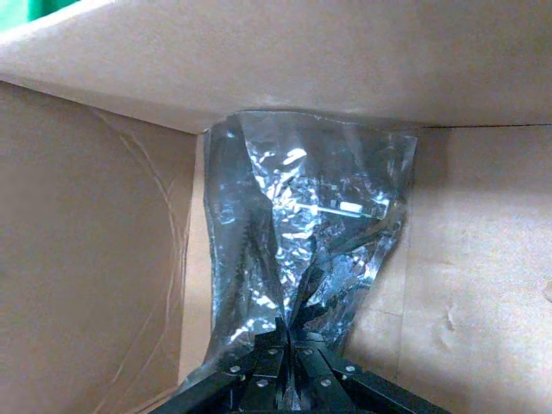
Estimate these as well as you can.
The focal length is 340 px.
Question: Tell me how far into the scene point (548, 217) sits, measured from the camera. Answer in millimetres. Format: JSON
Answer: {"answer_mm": 165}

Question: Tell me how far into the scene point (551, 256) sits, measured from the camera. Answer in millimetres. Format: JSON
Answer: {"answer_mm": 164}

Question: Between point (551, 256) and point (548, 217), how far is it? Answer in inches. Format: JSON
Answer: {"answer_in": 0.7}

